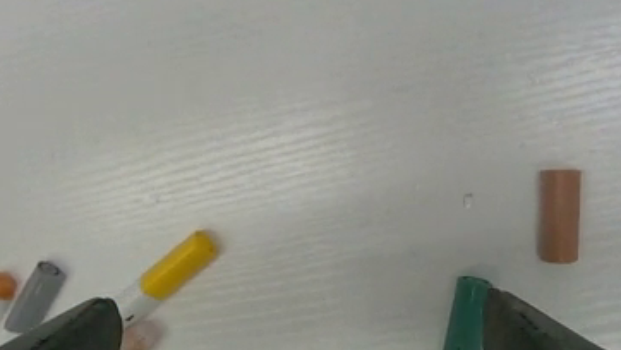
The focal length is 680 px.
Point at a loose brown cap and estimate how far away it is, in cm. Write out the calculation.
Location: (556, 213)
Edge pixels: (557, 263), (560, 169)
Span in the image = sqrt((560 - 557)**2 + (263 - 169)**2) = 94 px
Real span ~ 3.1 cm
Distance from the camera = focal length * real span / span in the image = 680 * 3.1 / 94 = 22.4 cm
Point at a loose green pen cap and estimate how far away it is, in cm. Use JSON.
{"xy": [462, 323], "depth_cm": 23.2}
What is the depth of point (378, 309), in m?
0.24
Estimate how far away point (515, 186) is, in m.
0.23
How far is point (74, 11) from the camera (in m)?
0.27
